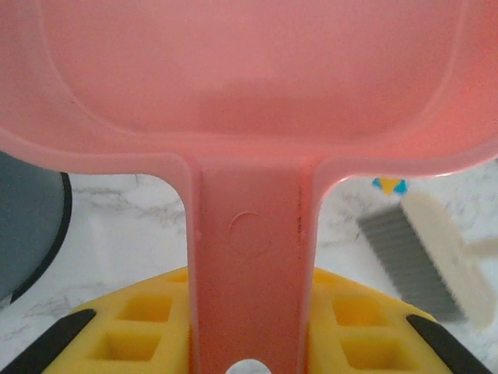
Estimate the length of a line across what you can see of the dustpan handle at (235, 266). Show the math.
Actual span ~ 2.4 cm
Opposite edges: (189, 266), (313, 266)
Apparent span = 313 - 189 = 124 px
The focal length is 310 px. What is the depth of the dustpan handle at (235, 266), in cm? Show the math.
Distance from the camera = focal length * actual span / apparent span = 310 * 2.4 / 124 = 6.0 cm
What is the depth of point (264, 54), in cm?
9.1
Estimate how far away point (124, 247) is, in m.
0.333
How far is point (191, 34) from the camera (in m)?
0.089
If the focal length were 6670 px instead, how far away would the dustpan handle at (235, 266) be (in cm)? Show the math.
Distance from the camera = focal length * actual span / apparent span = 6670 * 2.4 / 124 = 129.1 cm
